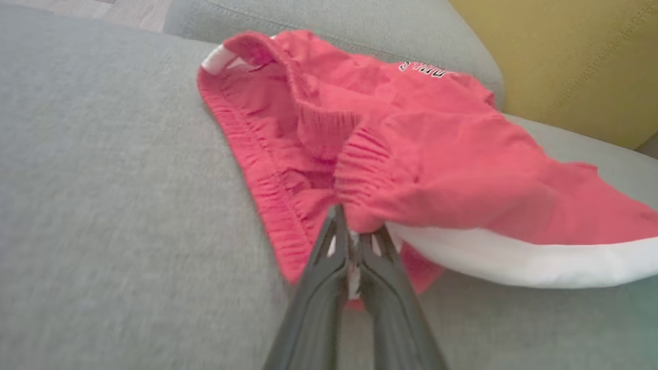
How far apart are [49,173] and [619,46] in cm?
67.2

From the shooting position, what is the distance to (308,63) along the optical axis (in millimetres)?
206

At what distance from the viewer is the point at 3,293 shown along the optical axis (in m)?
0.12

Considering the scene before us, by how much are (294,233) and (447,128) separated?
0.309 feet

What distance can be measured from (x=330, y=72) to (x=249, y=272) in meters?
0.14

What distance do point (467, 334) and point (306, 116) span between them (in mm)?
135

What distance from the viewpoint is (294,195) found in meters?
0.17

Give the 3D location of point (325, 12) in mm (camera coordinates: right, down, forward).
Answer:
(-5, -244, 457)

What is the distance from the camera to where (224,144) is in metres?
0.19

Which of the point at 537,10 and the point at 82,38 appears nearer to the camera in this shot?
the point at 82,38

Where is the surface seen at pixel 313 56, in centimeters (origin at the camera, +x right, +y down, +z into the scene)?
(-1.0, -8.3, 21.0)

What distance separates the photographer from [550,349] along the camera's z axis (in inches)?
6.10

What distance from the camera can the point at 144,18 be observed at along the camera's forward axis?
958 mm

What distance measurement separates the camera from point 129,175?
16.0 cm

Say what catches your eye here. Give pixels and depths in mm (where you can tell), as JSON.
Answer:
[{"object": "white hem", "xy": [558, 262]}, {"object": "yellow back cushion", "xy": [590, 20], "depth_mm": 471}]

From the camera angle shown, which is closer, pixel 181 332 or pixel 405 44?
pixel 181 332

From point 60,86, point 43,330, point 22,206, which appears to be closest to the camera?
point 43,330

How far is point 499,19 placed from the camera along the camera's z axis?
648 millimetres
